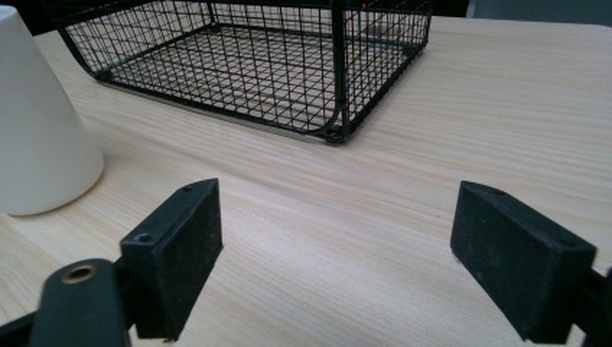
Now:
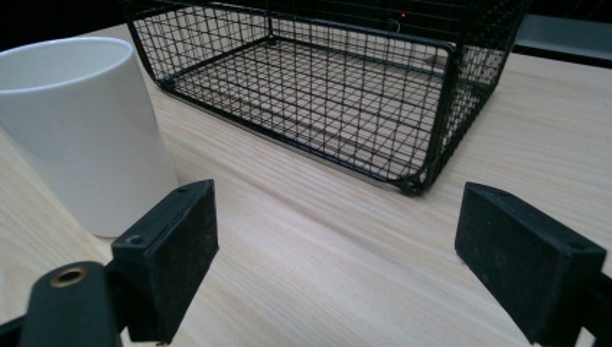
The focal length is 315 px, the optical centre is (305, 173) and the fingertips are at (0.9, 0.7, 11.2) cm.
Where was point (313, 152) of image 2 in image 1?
[241, 117]
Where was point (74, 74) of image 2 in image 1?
out of view
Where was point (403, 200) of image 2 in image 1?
[327, 149]
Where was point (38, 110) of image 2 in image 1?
out of view
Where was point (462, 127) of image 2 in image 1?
[388, 81]
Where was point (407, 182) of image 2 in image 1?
[330, 133]
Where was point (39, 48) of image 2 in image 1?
out of view
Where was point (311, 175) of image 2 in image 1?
[239, 139]
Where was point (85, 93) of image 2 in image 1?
out of view
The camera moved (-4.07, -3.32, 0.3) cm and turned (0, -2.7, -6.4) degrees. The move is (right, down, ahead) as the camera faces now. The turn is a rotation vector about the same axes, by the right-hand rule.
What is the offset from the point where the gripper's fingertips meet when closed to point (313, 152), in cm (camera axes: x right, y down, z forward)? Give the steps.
Match in image 1: (241, 117)
Lens distortion: small
Without the rotation = (241, 117) rotated by (0, 2.7, 6.4) degrees = (263, 112)
Parallax in x = 263 - 313 = -50 px
Pixels from centre = 263 - 305 = -42 px
Depth = (focal length * move right - pixels from centre * move ahead) / parallax = (315 * (-4.07) - (-42) * 0.3) / (-50) = (-1282.05 - (-12.6)) / (-50) = -1269.45 / (-50) = 25.4 cm
Right of the camera = (x - centre x) * depth / focal length = (313 - 305) * 25.4 / 315 = 0.6 cm
Down from the camera = (y - centre y) * depth / focal length = (152 - 173) * 25.4 / 315 = -1.7 cm
Offset = (right, down, depth) - fingertips = (0.6, -1.7, 25.4) - (0.9, 0.7, 11.2) = (-0.3, -2.4, 14.2) cm
Between the fingers? no
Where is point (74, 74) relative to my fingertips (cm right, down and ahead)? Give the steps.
Match in image 1: out of view, so can't triangulate
Estimated depth ≈ 18.8 cm
Right of the camera ≈ -14.0 cm
Down from the camera ≈ -6.0 cm
Offset = (right, down, depth) - fingertips = (-14.0, -6.0, 18.8) - (0.9, 0.7, 11.2) = (-14.9, -6.7, 7.6) cm
Between the fingers? no
